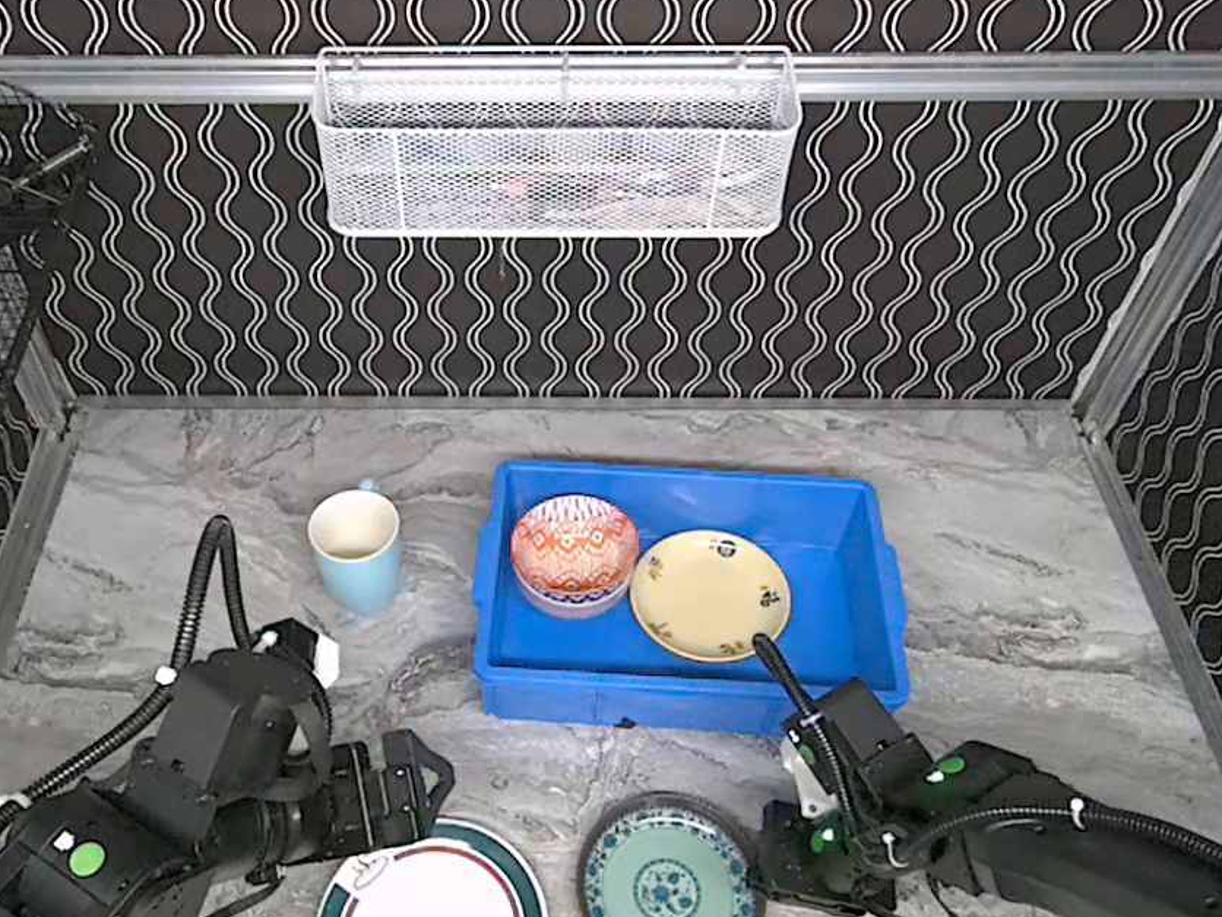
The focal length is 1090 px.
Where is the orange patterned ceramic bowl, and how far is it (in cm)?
(567, 547), 104.6 cm
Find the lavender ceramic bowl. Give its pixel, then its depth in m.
(556, 606), 0.978 m
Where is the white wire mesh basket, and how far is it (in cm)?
(586, 120), 60.4 cm
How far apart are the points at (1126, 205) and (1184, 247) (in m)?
0.07
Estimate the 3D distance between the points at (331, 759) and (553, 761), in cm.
34.8
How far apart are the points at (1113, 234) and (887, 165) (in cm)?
25.2
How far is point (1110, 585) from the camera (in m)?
1.08
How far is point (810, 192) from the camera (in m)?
1.07
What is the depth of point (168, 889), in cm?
50.5
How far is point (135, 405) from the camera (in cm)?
125.1
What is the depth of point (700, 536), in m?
1.08
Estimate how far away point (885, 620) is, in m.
0.94
